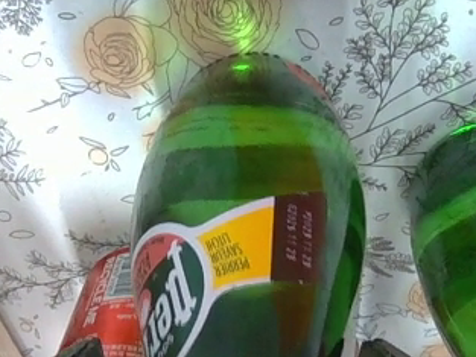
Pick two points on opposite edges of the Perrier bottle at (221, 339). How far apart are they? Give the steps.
Physical span ≈ 4.3 cm
Opposite edges: (143, 339), (341, 339)
Span in the image = 341 − 143 = 198 px
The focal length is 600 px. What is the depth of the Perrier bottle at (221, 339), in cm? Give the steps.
Distance = focal length × physical span / span in the image = 600 × 4.3 / 198 = 13.0 cm
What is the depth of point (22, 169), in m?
0.250
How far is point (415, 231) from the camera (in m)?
0.222
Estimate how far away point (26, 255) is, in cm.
27.7
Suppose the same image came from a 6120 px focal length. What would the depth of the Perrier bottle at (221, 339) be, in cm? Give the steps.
Distance = focal length × physical span / span in the image = 6120 × 4.3 / 198 = 132.9 cm
